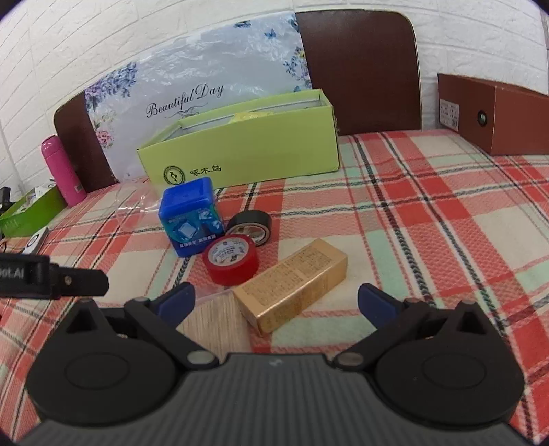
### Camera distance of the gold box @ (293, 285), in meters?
Around 0.162 meters.

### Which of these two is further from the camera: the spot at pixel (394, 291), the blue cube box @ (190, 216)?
The blue cube box @ (190, 216), by depth.

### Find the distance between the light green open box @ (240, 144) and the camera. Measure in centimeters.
Looks like 30.7 centimeters.

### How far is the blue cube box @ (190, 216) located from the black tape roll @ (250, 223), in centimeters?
approx 5.5 centimeters

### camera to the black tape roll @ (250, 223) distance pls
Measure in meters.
0.225 meters.

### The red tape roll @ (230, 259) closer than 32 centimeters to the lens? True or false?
true

